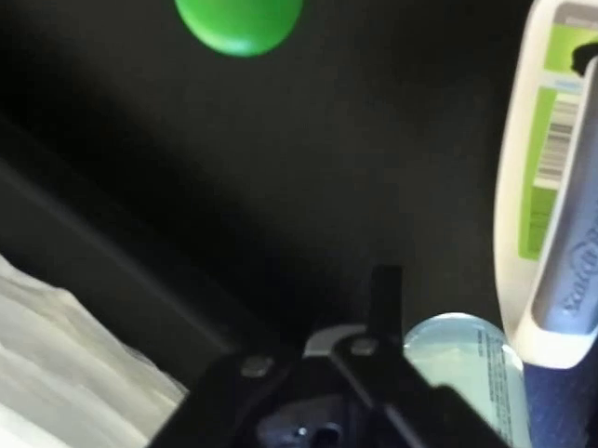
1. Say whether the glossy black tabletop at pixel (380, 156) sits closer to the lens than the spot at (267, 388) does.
no
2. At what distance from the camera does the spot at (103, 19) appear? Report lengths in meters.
0.216 meters
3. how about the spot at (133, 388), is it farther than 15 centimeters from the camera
yes
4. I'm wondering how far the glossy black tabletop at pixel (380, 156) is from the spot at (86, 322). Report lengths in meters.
0.104 meters
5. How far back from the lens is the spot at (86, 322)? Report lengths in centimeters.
22.1 centimeters
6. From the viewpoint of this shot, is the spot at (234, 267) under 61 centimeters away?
yes
